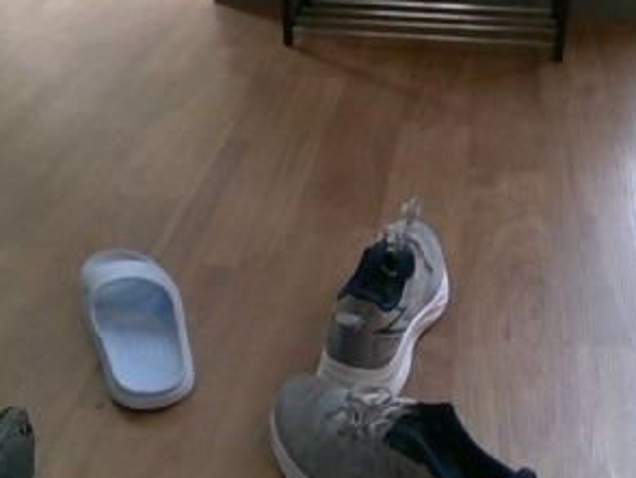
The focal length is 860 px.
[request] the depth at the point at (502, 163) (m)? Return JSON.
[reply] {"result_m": 1.188}
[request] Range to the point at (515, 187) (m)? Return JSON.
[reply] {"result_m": 1.130}
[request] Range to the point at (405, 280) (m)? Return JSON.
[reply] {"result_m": 0.782}
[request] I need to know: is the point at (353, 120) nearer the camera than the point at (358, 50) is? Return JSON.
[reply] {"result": true}
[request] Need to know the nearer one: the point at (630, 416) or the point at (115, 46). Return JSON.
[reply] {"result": "point at (630, 416)"}
